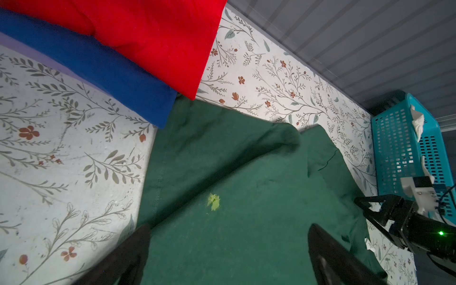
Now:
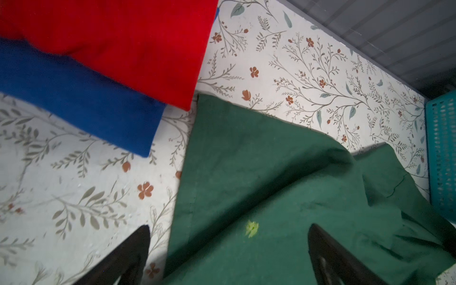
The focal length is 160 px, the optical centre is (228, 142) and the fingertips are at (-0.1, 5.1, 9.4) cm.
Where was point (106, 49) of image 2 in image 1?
[145, 48]
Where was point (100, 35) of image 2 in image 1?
[143, 38]
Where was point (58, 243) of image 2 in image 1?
[86, 190]
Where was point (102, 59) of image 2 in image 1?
[140, 54]
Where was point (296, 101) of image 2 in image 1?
[273, 105]
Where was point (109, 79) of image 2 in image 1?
[142, 69]
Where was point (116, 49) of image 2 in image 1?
[151, 48]
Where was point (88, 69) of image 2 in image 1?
[127, 60]
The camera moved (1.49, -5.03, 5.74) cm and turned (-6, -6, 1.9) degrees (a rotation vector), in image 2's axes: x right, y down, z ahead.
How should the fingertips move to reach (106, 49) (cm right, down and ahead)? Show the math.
Match in image 1: (145, 48)
Lens distortion: small
With the camera's turn undone = (145, 48) rotated by (6, 6, -1.9) degrees = (157, 32)
Shift in x = 157 - 106 = 51 px
Pixels from centre = 157 - 228 = -71 px
Depth = (focal length × move right - pixels from centre × move ahead) / shift = (160 × 1.49 - (-71) × 5.74) / 51 = (238.4 - (-407.54)) / 51 = 645.94 / 51 = 12.7 cm
Right of the camera ≈ -9.7 cm
Down from the camera ≈ -6.9 cm
From the fingertips = (right, down, depth) - fingertips = (-9.7, -6.9, 12.7) - (-0.1, 5.1, 9.4) = (-9.6, -12.0, 3.3) cm
Would the fingertips close on that exact spot? no
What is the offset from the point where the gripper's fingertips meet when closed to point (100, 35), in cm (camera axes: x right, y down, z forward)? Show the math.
Match in image 1: (143, 38)
Lens distortion: small
With the camera's turn undone = (143, 38) rotated by (6, 6, -1.9) degrees = (154, 21)
Shift in x = 154 - 100 = 54 px
Pixels from centre = 154 - 228 = -74 px
Depth = (focal length × move right - pixels from centre × move ahead) / shift = (160 × 1.49 - (-74) × 5.74) / 54 = (238.4 - (-424.76)) / 54 = 663.16 / 54 = 12.3 cm
Right of the camera ≈ -9.9 cm
Down from the camera ≈ -7.7 cm
From the fingertips = (right, down, depth) - fingertips = (-9.9, -7.7, 12.3) - (-0.1, 5.1, 9.4) = (-9.8, -12.8, 2.9) cm
Would the fingertips close on that exact spot? no
